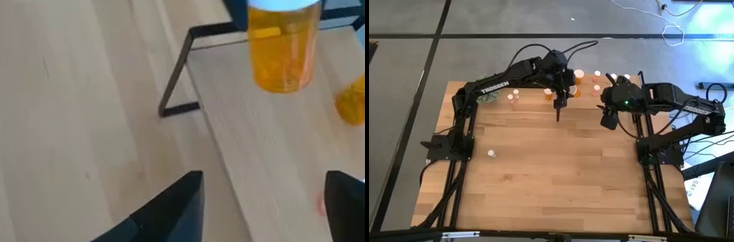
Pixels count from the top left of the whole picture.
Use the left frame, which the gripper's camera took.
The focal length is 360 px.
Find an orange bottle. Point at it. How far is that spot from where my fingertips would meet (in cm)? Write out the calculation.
Where the fingertips would meet: at (258, 192), depth: about 10.9 cm
Orange bottle: at (285, 27), depth: about 19.0 cm
Ahead = object depth - fingertip depth = 19.0 - 10.9 = 8.1 cm
Right of the fingertips: about 2.2 cm
Down from the fingertips: about -7.4 cm
Total distance = sqrt(ahead^2 + right^2 + down^2) = sqrt(8.1^2 + 2.2^2 + (-7.4)^2) = 11.2 cm
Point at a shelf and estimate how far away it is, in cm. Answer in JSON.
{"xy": [253, 154], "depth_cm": 30.4}
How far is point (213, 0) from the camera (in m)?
0.534
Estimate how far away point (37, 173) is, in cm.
38.0
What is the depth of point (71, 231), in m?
0.370
